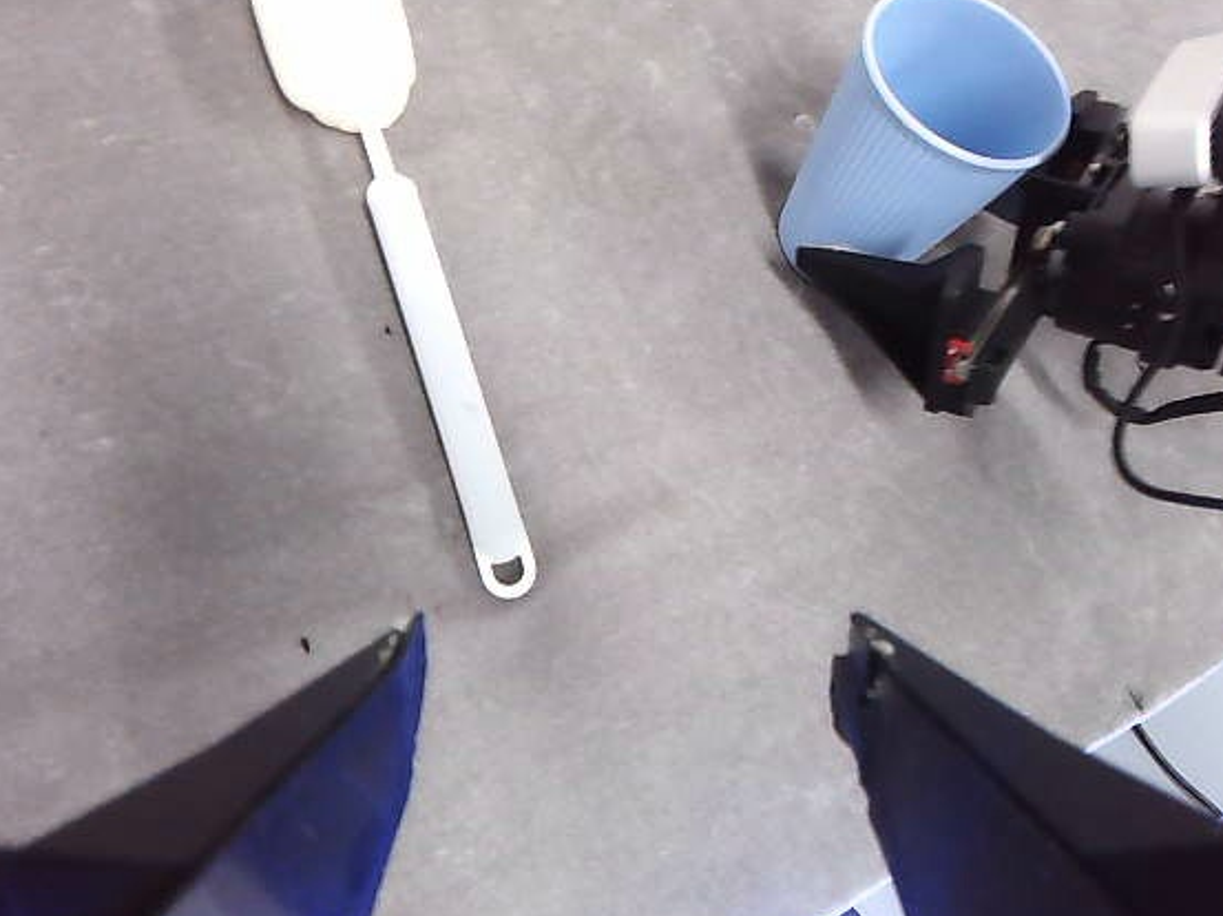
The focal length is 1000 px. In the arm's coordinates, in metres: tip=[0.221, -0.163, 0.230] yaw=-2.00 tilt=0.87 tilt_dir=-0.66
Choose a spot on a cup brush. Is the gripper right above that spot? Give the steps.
Cup brush: pixel (432, 335)
Where the gripper would land: (457, 859)
Offset right in the picture ~ -0.025 m
Offset up in the picture ~ 0.174 m
Picture right, in the arm's axes = (cos(yaw), sin(yaw)) = (cos(-2.00), sin(-2.00)) = (-0.416, -0.909)
Picture up, in the arm's axes = (-sin(yaw), cos(yaw)) = (0.909, -0.416)
Move = offset right * picture right + offset up * picture up = -0.025 * (-0.416, -0.909) + 0.174 * (0.909, -0.416) = (0.169, -0.050) m
Target = tip + move = (0.221, -0.163) + (0.169, -0.050) = (0.390, -0.213) m
Length of the move = sqrt(0.169**2 + (-0.050)**2) = 0.176 m
Lined up (within 0.02 m)? 0.176 >= 0.02, so no
